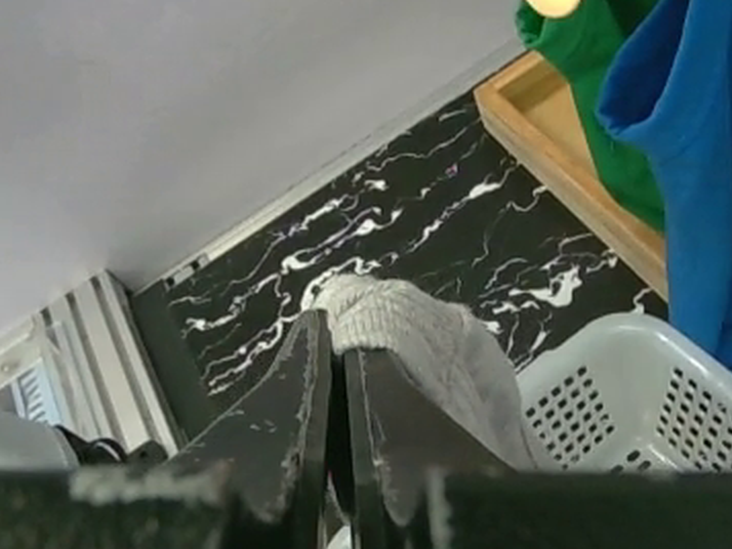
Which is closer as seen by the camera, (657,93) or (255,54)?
(657,93)

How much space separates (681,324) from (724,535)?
0.48 metres

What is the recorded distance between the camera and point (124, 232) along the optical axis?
795mm

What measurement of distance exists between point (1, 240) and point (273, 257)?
25.3 cm

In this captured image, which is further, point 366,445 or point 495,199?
point 495,199

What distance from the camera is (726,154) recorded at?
0.35m

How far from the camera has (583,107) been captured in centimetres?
47.2

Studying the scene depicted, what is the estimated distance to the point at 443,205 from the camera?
0.72 m

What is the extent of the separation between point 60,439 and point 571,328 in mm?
377

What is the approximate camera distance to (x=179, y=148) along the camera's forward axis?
75.6cm

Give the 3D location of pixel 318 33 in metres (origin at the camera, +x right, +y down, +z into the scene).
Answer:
(-0.044, -0.226, 0.740)

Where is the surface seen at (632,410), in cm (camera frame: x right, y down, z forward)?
(17.6, 9.0, 54.2)

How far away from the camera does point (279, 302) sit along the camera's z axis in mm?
728

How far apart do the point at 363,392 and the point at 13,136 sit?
25.83 inches

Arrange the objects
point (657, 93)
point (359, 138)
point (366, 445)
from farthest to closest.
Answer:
point (359, 138) → point (657, 93) → point (366, 445)

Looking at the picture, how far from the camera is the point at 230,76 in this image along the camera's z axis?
72.7cm

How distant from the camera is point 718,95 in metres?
0.32

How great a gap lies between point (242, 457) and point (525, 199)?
642 mm

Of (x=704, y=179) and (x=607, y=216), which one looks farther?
(x=607, y=216)

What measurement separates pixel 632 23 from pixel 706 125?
7.7cm

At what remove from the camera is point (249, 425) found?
91mm

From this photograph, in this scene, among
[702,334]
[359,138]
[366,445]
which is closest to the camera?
[366,445]

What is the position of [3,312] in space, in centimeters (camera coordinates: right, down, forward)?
(-36.1, 3.8, 79.2)
